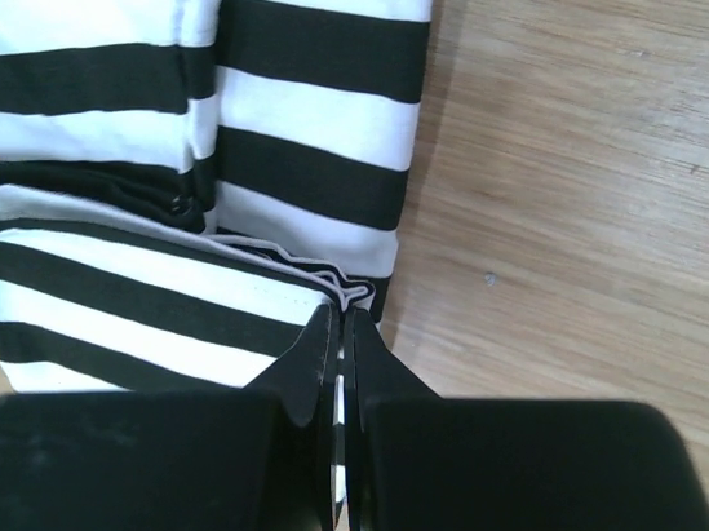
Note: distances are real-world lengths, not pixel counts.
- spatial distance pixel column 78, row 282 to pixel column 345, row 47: 12.6 centimetres.
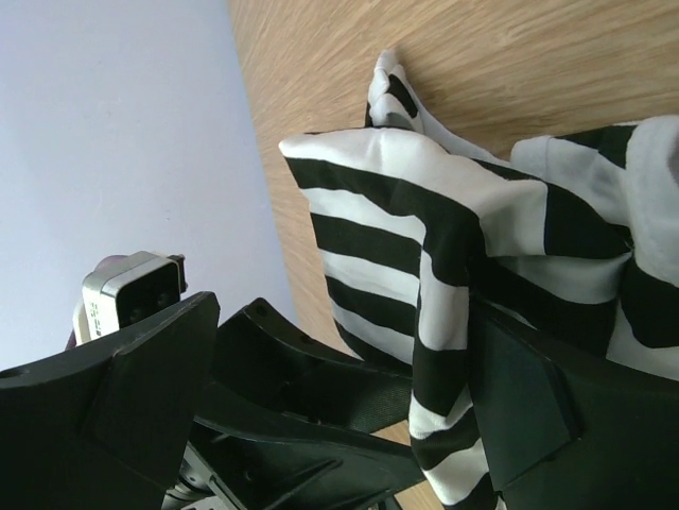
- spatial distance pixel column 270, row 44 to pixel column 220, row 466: 40.1 centimetres.
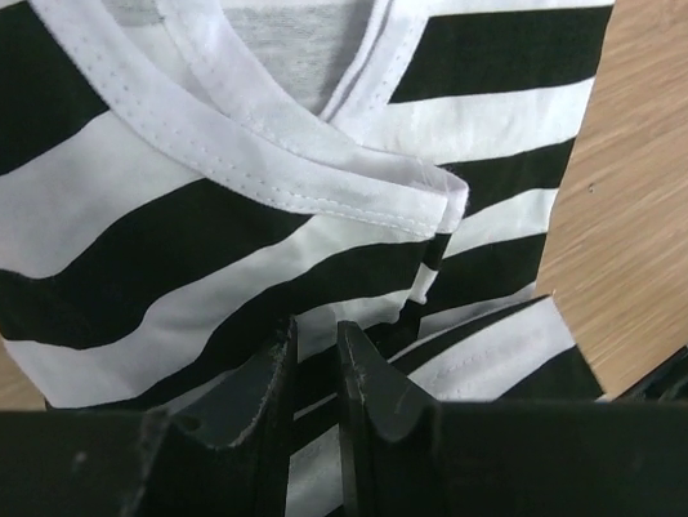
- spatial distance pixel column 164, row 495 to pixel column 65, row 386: 10.4 centimetres.
